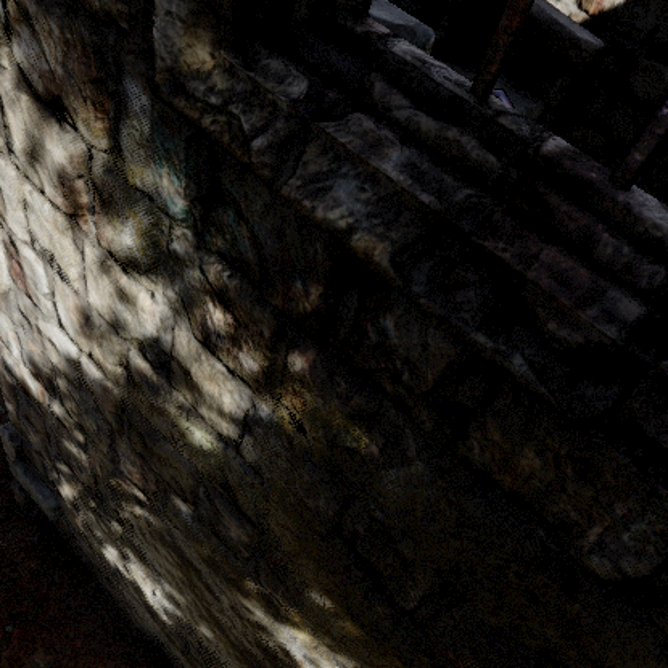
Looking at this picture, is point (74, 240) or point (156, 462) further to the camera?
point (156, 462)

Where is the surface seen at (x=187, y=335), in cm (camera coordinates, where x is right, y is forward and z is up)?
(-54, 198, -1)

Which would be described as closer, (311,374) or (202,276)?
(311,374)

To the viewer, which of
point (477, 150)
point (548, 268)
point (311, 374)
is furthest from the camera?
point (311, 374)

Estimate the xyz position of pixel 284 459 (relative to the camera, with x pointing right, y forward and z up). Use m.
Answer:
(-0.18, 1.90, -0.47)

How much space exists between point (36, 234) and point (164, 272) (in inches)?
38.7

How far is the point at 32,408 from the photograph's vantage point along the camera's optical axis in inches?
154

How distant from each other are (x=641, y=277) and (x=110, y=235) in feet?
5.88

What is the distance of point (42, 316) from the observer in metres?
2.92

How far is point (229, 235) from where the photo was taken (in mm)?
1570

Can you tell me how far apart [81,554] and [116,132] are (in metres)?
4.89

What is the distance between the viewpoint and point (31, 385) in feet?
12.1

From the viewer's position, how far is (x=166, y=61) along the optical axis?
1.34m

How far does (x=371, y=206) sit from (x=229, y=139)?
0.41 metres

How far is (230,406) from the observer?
199cm

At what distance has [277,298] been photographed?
154cm

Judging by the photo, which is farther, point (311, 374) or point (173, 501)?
point (173, 501)

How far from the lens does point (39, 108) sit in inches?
78.4

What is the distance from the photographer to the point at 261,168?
4.13ft

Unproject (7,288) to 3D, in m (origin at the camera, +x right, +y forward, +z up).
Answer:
(-1.79, 3.03, 0.24)

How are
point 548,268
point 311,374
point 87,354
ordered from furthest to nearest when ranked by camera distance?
point 87,354, point 311,374, point 548,268

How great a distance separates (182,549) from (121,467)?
0.62 metres

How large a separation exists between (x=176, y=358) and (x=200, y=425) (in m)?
0.32
